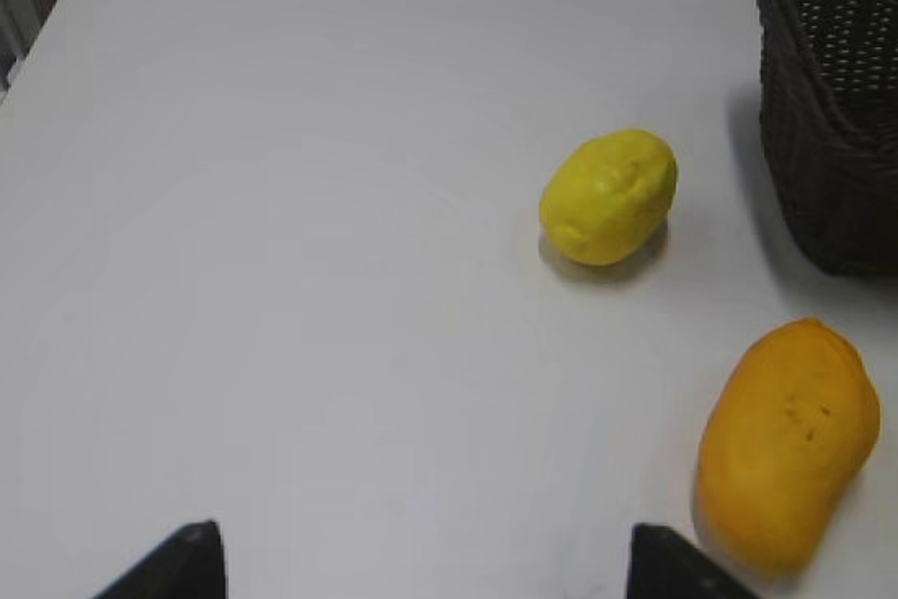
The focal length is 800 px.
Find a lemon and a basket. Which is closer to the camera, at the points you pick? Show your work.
Lemon: pixel (611, 196), depth ≈ 40.9 cm
Basket: pixel (848, 147), depth ≈ 36.9 cm
Comparison: 36.9 < 40.9
Answer: basket
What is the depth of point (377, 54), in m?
0.598
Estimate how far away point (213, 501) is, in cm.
36.1
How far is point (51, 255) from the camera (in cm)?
45.8
